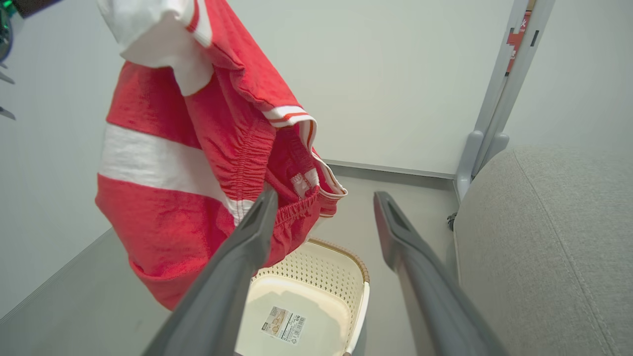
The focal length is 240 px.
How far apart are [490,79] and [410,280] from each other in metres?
0.754

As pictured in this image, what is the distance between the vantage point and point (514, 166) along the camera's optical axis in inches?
15.52

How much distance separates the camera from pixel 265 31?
2.348ft

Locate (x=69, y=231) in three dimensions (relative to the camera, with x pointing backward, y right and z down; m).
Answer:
(-0.554, -0.586, 0.129)

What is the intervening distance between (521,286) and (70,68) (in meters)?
0.891

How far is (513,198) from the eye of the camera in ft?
1.158

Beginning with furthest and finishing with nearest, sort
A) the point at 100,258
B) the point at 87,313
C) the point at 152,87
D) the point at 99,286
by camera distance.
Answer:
the point at 100,258, the point at 99,286, the point at 87,313, the point at 152,87

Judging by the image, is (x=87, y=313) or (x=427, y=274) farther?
(x=87, y=313)

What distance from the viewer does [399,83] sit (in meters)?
0.689

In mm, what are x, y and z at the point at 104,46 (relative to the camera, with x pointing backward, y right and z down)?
(-564, -513, -318)

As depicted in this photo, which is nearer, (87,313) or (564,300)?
(564,300)

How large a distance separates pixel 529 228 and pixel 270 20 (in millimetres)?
768

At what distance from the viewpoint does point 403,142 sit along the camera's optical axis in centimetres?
78.3

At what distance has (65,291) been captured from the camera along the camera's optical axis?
0.582 m

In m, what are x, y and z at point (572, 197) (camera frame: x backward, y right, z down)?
(-0.293, 0.328, 0.025)

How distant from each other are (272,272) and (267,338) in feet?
0.444

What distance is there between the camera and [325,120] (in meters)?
0.820

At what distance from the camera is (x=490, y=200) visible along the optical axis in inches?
15.77

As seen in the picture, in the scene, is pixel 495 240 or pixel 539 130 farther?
pixel 539 130

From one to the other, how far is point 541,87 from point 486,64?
14.9 centimetres

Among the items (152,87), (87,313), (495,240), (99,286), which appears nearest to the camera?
(152,87)

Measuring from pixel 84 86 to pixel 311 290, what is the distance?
27.89 inches

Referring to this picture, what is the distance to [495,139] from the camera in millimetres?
684
